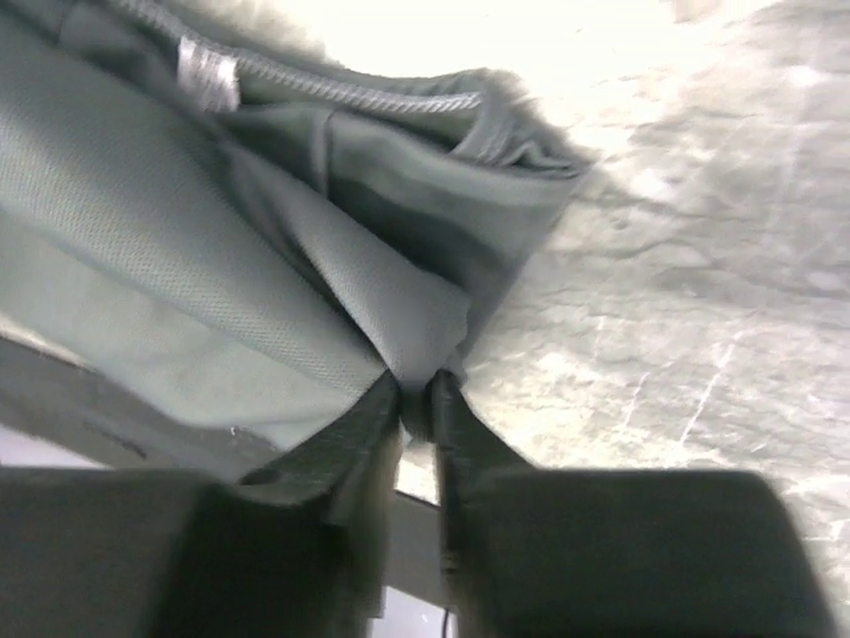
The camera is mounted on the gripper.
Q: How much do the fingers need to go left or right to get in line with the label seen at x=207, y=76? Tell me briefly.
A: Should be 7.6 centimetres to the left.
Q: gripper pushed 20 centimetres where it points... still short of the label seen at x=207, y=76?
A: no
